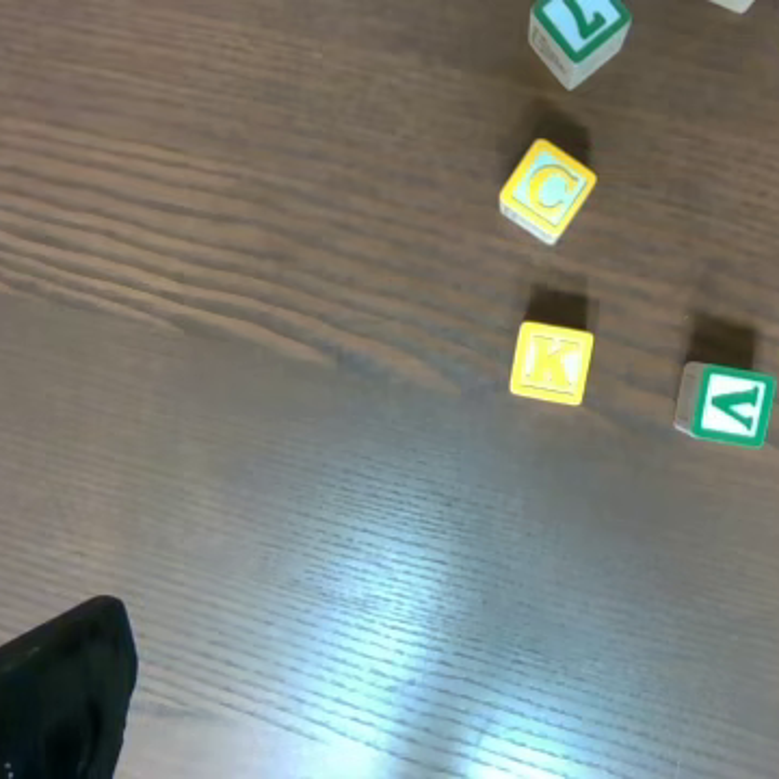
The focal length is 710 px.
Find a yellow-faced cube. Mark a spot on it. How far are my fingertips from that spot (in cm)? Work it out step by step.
Where the fingertips would meet: pixel (458, 639), depth ≈ 9.5 cm
Yellow-faced cube: pixel (544, 193), depth ≈ 28.5 cm
Forward = object depth - fingertip depth = 28.5 - 9.5 = 19.0 cm
Right of the fingertips ≈ 3.3 cm
Down from the fingertips ≈ -11.3 cm
Straight-line distance = sqrt(forward^2 + right^2 + down^2) = sqrt(19.0^2 + 3.3^2 + (-11.3)^2) = 22.4 cm
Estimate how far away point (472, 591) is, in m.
0.329
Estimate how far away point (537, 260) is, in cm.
31.7
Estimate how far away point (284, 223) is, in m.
0.322
